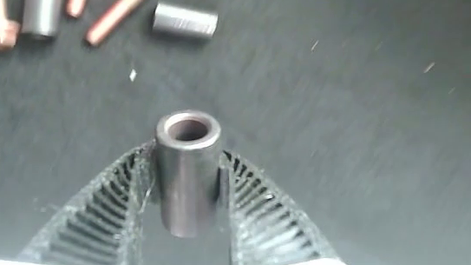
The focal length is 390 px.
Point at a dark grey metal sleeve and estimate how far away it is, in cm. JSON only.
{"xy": [187, 188], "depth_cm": 11.6}
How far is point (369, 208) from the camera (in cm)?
26.9
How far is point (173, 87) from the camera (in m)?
0.241
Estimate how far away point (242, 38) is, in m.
0.257
